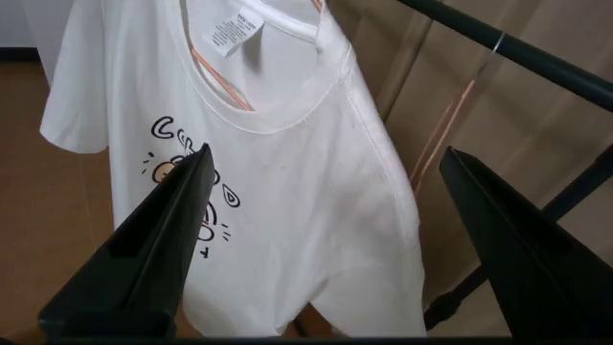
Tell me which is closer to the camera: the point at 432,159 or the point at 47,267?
the point at 432,159

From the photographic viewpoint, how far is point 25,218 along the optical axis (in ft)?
3.936

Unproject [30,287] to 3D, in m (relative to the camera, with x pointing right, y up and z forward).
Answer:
(-0.940, -0.393, 1.038)

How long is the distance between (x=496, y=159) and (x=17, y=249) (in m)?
1.564

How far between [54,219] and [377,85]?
134.4 cm

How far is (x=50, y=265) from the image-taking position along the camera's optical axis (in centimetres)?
110.3

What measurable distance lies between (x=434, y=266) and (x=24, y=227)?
4.899 feet

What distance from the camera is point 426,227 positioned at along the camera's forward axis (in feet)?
2.869

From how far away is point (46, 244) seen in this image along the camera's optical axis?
1.152 m

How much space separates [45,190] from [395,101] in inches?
57.83

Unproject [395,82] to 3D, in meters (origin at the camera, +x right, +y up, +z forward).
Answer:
(0.230, 0.229, 0.782)

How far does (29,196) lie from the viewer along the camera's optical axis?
1268 mm

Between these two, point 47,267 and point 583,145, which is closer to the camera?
point 583,145

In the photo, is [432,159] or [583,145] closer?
[583,145]

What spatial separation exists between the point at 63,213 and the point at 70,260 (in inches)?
9.25

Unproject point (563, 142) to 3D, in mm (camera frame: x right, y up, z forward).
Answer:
(469, 56, 550)

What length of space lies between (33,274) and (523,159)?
1.522 meters

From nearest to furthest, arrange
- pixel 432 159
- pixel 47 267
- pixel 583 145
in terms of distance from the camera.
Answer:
pixel 583 145
pixel 432 159
pixel 47 267

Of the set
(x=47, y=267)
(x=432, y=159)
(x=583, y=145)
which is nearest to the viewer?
(x=583, y=145)

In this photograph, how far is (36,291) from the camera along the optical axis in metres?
1.038

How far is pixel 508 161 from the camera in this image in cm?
64.0

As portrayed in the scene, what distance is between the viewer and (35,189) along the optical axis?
1.300 m

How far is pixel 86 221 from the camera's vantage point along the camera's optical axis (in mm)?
1264
